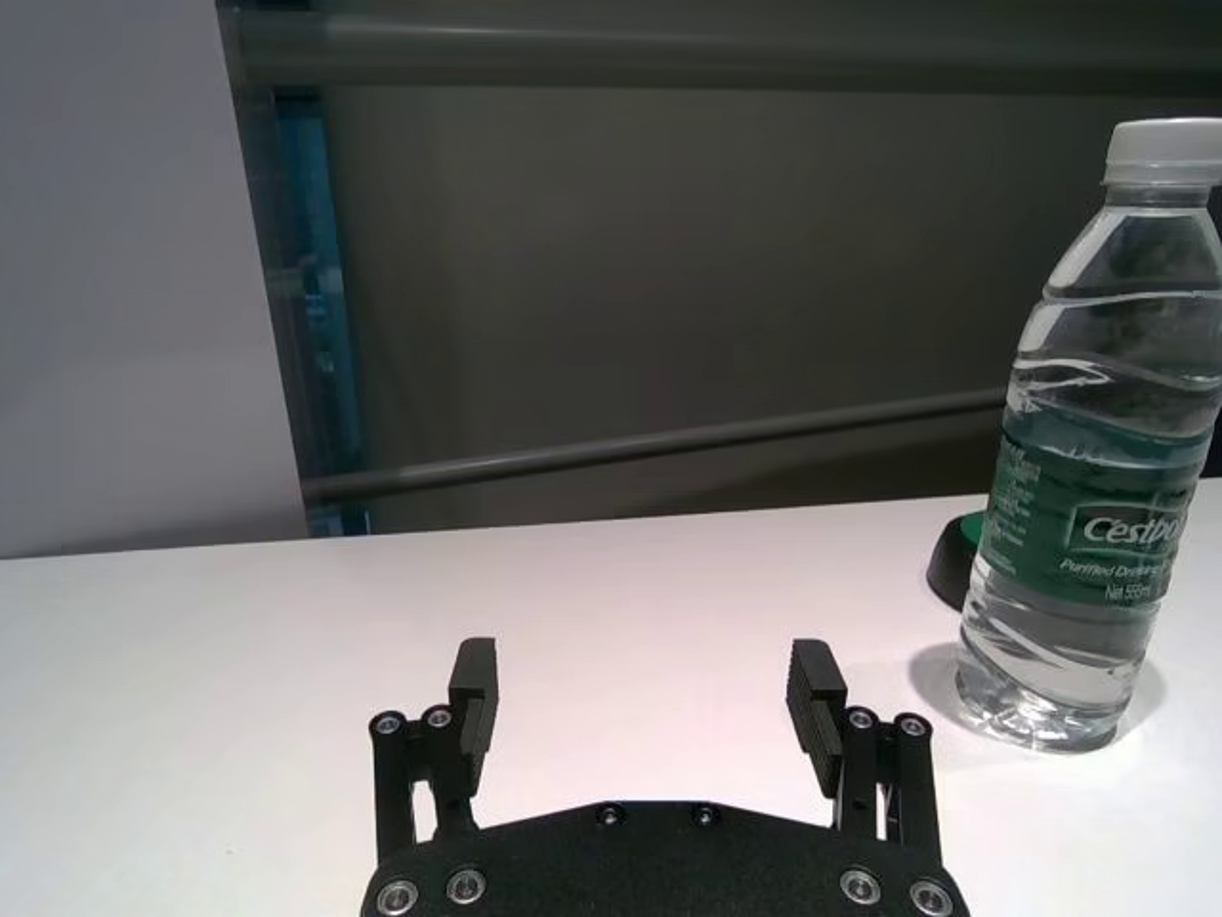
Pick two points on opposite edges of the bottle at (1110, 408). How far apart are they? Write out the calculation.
True size ≈ 22.8 cm
Opposite edges: (1025, 745), (1184, 119)
Size in pixels = √((1184 - 1025)² + (745 - 119)²) = 646 px
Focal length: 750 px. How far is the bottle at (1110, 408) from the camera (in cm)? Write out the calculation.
Distance = focal length · true size / size in pixels = 750 · 22.8 / 646 = 26.5 cm
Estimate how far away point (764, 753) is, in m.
0.294
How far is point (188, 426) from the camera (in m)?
0.459
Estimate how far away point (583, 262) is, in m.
0.871
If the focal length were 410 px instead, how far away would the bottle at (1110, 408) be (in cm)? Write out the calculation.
Distance = focal length · true size / size in pixels = 410 · 22.8 / 646 = 14.5 cm
